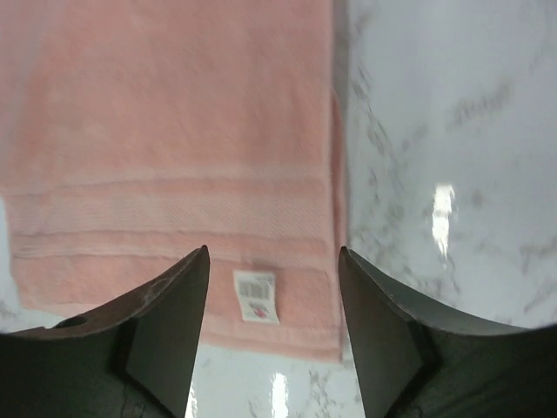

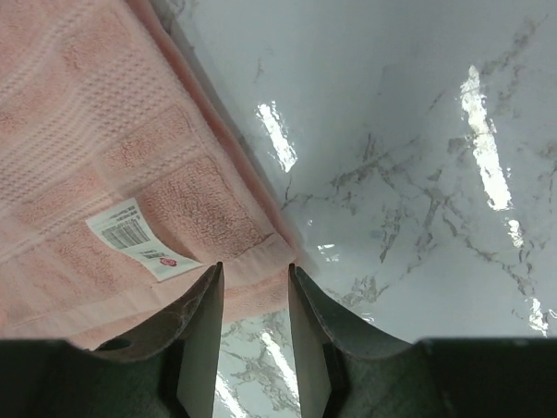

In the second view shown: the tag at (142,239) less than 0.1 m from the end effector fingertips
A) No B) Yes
B) Yes
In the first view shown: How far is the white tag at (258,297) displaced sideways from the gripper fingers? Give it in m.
Left 0.011 m
